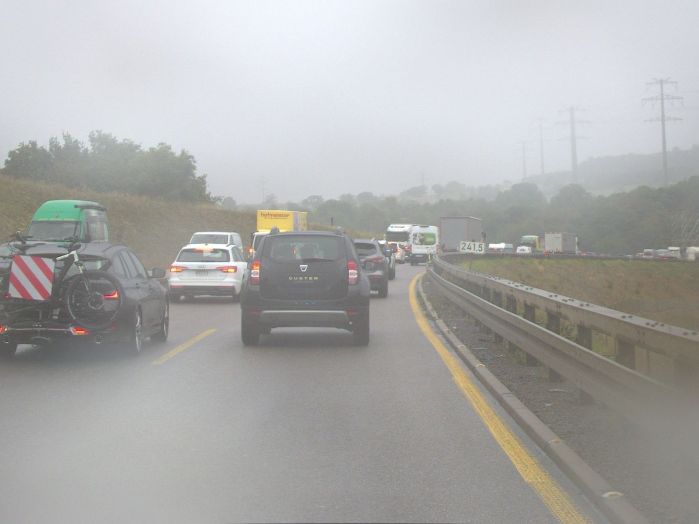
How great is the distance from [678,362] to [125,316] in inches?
445

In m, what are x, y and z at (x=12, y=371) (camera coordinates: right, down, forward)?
(-3.81, 1.23, 16.88)

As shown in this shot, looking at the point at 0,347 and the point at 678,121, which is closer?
the point at 678,121

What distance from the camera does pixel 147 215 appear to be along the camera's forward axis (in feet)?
56.3

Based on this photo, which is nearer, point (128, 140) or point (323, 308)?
point (128, 140)

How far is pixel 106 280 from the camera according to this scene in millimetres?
17101

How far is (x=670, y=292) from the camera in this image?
6691 mm

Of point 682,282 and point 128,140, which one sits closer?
point 682,282

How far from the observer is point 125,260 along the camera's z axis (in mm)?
17232

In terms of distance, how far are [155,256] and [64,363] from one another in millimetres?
1591

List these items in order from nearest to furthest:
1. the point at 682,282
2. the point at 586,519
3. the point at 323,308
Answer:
the point at 682,282 < the point at 586,519 < the point at 323,308

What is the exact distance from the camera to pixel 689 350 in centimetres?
674

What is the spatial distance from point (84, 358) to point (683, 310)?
11.6m

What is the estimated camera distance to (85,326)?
55.7 feet

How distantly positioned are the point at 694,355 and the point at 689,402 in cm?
22

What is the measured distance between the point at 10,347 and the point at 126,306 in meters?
1.38

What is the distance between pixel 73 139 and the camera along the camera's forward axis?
55.9ft

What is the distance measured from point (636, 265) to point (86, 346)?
36.7ft

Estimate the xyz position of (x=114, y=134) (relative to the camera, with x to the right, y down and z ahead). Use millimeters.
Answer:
(-2695, -1449, 17112)

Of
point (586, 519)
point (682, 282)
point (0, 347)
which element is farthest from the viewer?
point (0, 347)

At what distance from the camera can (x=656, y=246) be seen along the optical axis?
22.3 ft

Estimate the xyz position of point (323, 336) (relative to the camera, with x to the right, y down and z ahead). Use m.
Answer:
(-0.34, 0.99, 20.10)

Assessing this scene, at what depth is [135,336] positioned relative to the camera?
680 inches
